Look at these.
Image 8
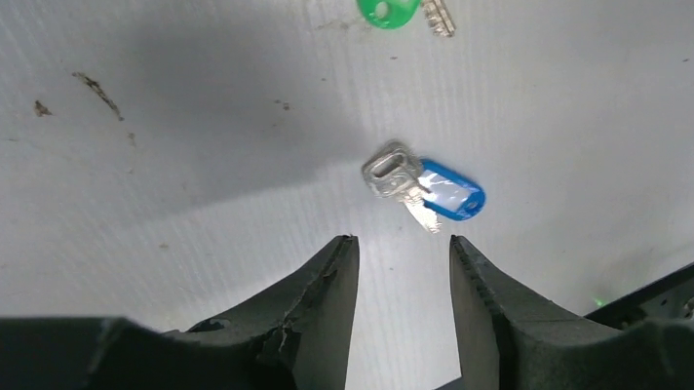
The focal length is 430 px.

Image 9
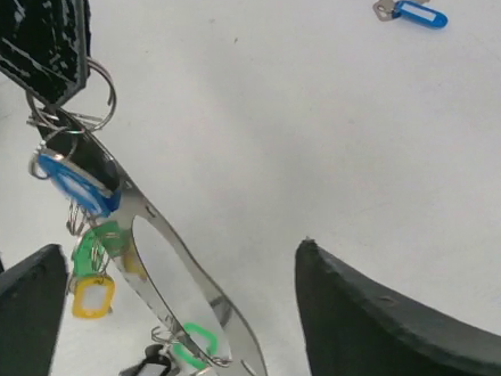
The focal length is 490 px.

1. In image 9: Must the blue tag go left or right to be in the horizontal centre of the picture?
Left.
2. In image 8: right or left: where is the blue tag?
Right.
